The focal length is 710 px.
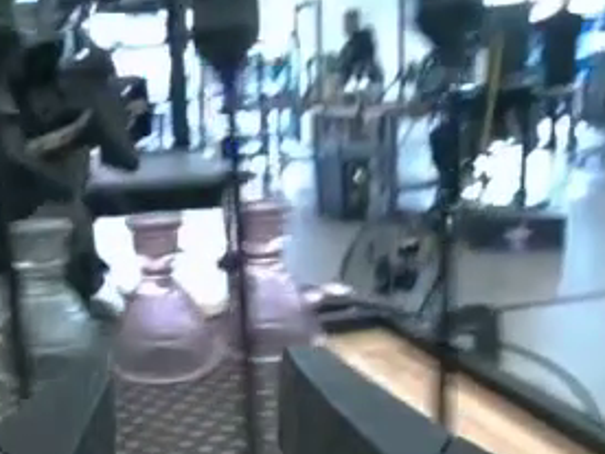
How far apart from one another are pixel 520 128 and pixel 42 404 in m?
5.359

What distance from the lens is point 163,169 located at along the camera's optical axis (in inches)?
50.41

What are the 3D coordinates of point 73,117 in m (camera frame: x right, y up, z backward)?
(-0.174, 0.084, -0.522)

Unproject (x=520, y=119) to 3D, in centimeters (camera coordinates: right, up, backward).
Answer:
(138.7, 70.5, -517.5)

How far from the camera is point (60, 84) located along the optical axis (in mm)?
519

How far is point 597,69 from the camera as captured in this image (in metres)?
5.611

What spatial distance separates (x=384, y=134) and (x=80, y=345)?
5.250 metres

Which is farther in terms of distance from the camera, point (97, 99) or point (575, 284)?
point (575, 284)

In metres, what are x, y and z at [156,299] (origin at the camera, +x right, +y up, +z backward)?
(-0.089, -0.044, -0.426)

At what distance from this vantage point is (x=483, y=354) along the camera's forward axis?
0.834 meters

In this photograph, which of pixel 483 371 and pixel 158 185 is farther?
pixel 158 185

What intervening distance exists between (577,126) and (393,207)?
55.02 inches

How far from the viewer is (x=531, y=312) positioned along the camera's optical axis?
11.606 feet

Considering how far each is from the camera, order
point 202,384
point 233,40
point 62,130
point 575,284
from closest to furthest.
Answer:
point 233,40
point 202,384
point 62,130
point 575,284

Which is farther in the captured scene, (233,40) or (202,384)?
(202,384)

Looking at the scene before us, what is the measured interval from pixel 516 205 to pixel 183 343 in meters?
4.745

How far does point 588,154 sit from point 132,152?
559.3cm

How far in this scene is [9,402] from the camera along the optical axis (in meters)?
0.367

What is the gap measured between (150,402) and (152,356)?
4.7 centimetres

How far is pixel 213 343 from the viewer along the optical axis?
0.456 meters

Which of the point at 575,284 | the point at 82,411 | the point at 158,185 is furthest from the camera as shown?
the point at 575,284

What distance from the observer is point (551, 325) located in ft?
10.969

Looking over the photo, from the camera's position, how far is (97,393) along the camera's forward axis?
0.082 m
